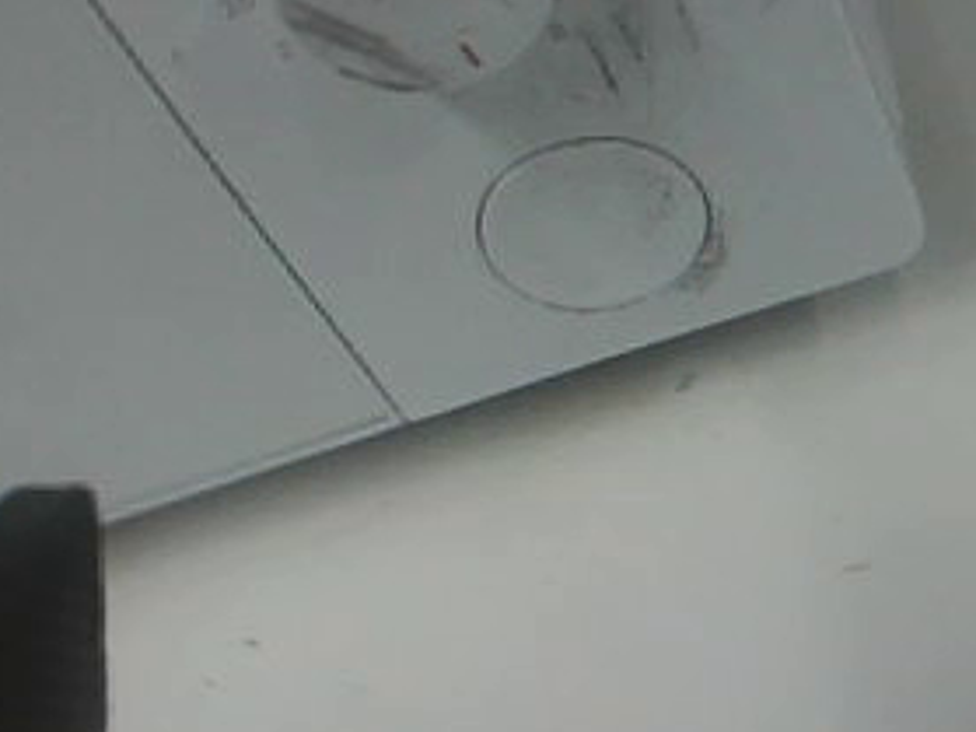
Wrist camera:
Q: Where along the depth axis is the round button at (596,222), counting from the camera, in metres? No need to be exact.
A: 0.26 metres
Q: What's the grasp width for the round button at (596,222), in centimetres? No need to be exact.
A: 4 centimetres
